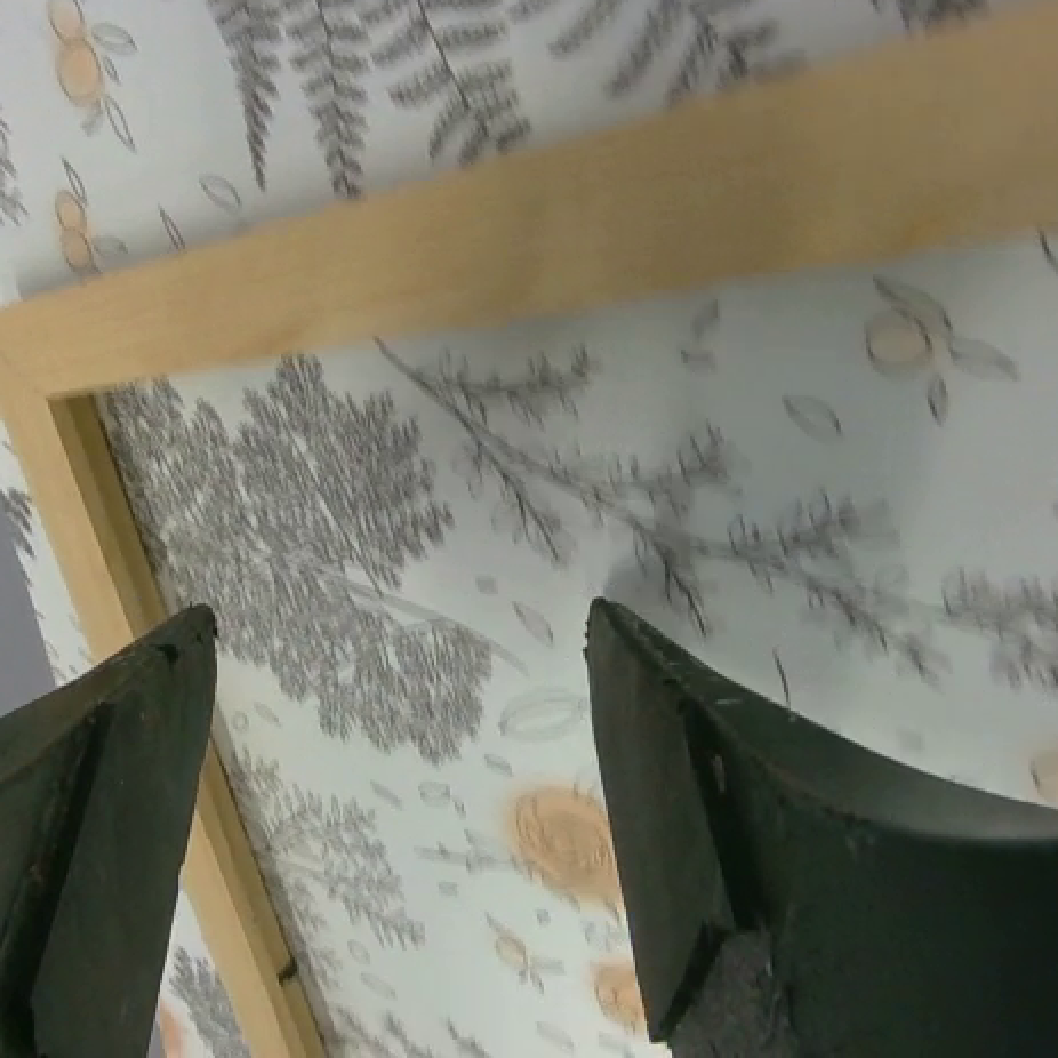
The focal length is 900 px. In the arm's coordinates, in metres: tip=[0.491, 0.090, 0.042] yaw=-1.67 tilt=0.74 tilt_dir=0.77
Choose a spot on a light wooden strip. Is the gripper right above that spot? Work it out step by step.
Light wooden strip: at (979, 131)
Where the gripper would land: (474, 574)
Error right in the picture ≈ 0.067 m
Error up in the picture ≈ 0.077 m
Picture right, in the arm's axes = (cos(yaw), sin(yaw)) = (cos(-1.67), sin(-1.67)) = (-0.099, -0.995)
Picture up, in the arm's axes = (-sin(yaw), cos(yaw)) = (0.995, -0.099)
Move = error right * picture right + error up * picture up = 0.067 * (-0.099, -0.995) + 0.077 * (0.995, -0.099) = (0.070, -0.074) m
Goal = tip + move = (0.491, 0.090) + (0.070, -0.074) = (0.561, 0.016) m
Distance to move = sqrt(0.070^2 + (-0.074)^2) = 0.102 m
Lined up (within 0.02 m)? 0.102 >= 0.02, so no
